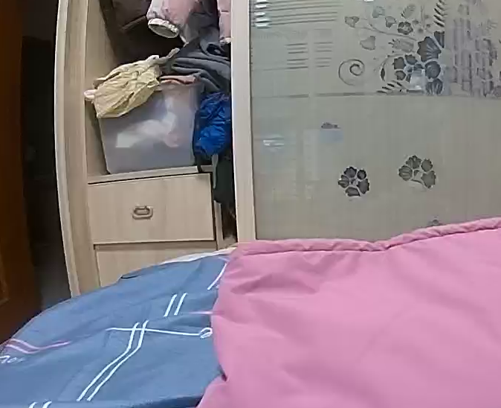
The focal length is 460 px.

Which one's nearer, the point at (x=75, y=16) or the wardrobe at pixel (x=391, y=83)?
wardrobe at pixel (x=391, y=83)
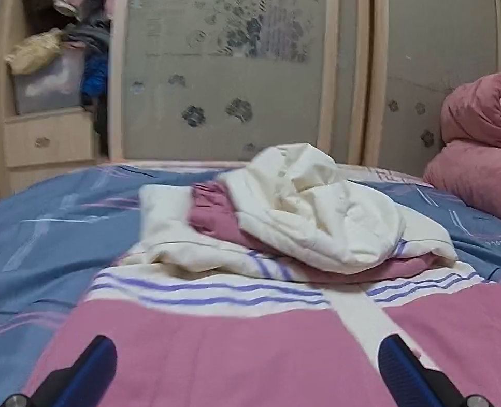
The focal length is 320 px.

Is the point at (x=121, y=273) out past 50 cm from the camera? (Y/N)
N
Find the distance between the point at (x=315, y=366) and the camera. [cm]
21
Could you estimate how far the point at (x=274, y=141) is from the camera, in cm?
118
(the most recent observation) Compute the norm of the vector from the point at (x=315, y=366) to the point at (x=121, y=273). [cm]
21
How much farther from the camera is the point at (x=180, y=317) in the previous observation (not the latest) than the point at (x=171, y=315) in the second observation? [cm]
35
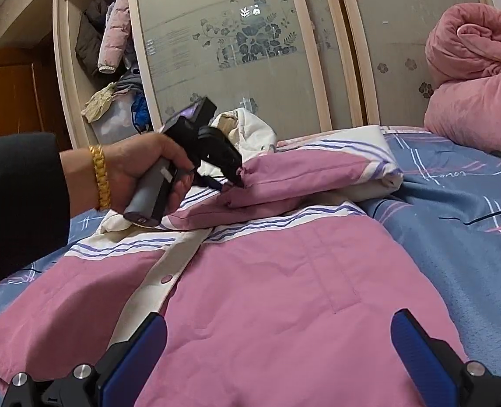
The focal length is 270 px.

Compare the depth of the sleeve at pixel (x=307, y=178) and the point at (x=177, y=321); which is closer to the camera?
point at (x=177, y=321)
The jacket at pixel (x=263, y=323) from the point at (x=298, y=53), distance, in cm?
114
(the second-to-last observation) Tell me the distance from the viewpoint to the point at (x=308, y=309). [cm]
29
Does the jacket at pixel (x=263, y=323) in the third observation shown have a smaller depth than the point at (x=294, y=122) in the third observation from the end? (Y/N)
Y
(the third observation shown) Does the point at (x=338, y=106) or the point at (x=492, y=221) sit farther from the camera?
point at (x=338, y=106)
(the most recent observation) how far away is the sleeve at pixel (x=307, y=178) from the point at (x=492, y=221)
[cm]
26
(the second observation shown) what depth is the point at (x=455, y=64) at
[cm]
115
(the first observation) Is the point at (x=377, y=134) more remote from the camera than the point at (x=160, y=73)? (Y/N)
N
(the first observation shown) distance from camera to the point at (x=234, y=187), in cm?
125
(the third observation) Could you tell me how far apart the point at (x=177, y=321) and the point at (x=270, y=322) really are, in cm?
9
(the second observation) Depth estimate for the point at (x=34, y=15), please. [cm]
99
